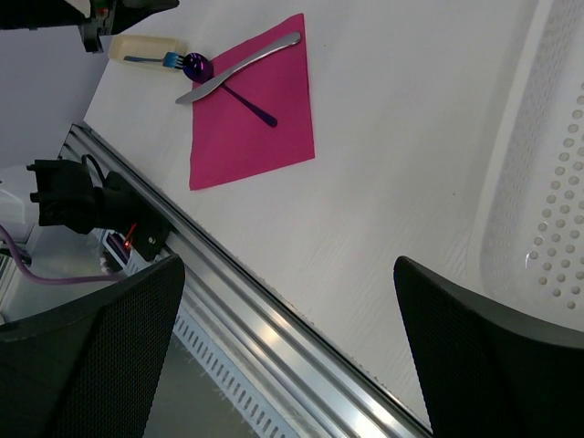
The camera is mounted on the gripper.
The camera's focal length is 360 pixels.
Operator: Depth to the paper near (235, 146), please. [cm]
Robot: approx. 48.5 centimetres
Operator: Current distance from fingertips to the utensil near (293, 38) (cm)?
Robot: approx. 39.4 centimetres
Operator: lateral delta fingertips to the paper near (235, 146)
[cm]
Robot: 7.7 centimetres to the left
